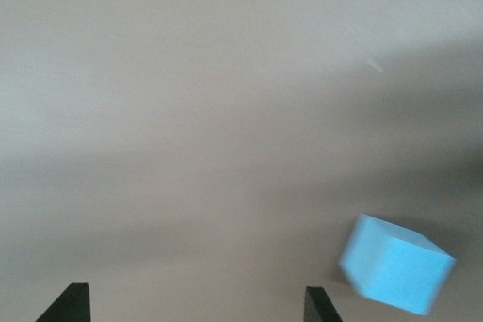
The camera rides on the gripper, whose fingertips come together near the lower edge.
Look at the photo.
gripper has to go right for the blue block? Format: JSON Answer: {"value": true}
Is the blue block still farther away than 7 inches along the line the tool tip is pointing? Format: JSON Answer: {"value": false}
